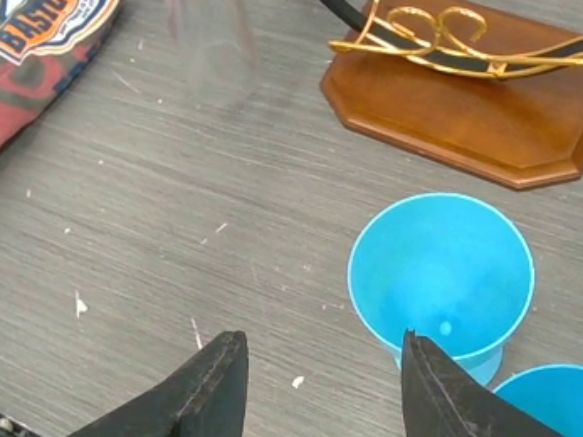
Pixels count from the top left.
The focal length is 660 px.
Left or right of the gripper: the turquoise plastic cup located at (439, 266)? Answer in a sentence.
Relative to the gripper, the turquoise plastic cup located at (439, 266) is on the right.

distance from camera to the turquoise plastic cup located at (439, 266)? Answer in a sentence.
From the viewpoint of this photo, the turquoise plastic cup located at (439, 266) is 14.8 inches away.

